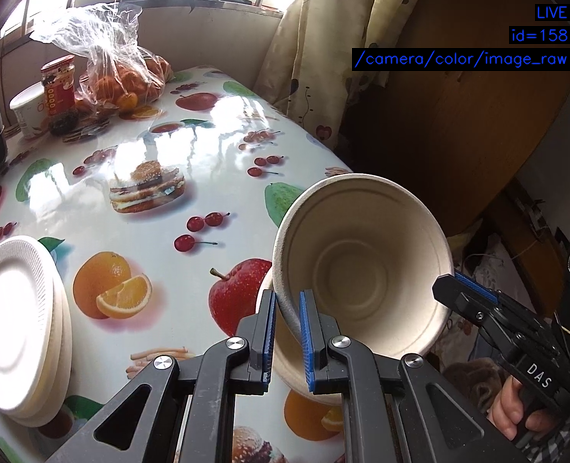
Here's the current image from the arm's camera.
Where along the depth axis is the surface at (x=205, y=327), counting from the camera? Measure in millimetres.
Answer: Close to 174 millimetres.
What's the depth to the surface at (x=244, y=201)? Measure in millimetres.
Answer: Somewhere near 268 millimetres.
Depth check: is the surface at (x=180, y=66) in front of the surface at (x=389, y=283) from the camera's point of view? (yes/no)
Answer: No
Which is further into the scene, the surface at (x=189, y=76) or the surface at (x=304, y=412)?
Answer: The surface at (x=189, y=76) is farther.
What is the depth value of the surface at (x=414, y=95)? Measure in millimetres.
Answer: Depth: 723 millimetres.
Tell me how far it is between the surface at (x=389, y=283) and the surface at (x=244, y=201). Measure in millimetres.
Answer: I'd say 177 millimetres.
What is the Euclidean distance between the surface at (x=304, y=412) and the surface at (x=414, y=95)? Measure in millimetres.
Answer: 1025 millimetres
